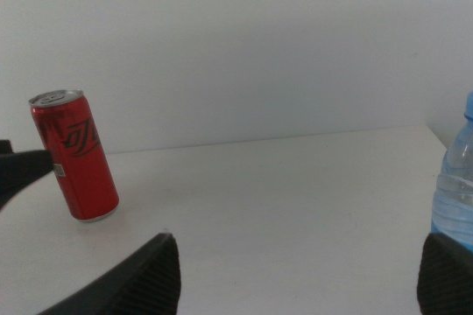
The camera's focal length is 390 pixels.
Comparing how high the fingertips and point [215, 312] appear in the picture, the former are higher.
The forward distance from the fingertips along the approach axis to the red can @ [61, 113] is 11.8 in.
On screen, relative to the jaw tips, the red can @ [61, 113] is higher.
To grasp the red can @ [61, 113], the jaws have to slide left.
